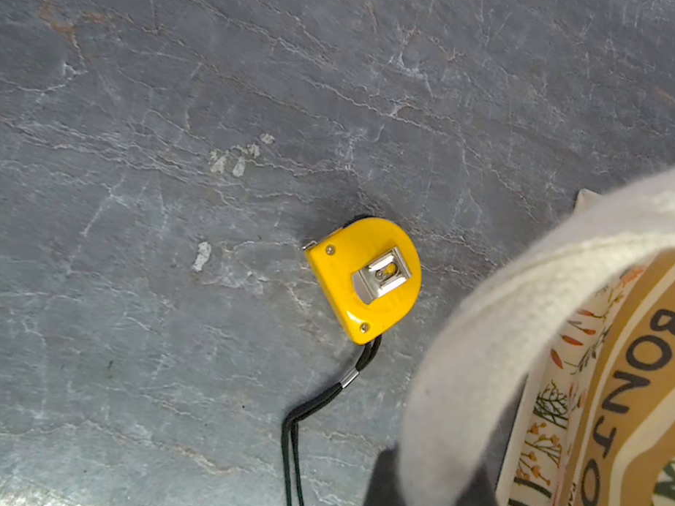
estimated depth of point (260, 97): 28.2 centimeters
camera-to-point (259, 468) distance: 28.1 centimeters
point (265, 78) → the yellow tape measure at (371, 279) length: 12.2 centimeters
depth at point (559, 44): 33.6 centimeters
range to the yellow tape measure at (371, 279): 27.2 centimeters
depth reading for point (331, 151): 29.2 centimeters
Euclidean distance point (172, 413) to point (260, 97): 16.0 centimeters
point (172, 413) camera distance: 27.1 centimeters
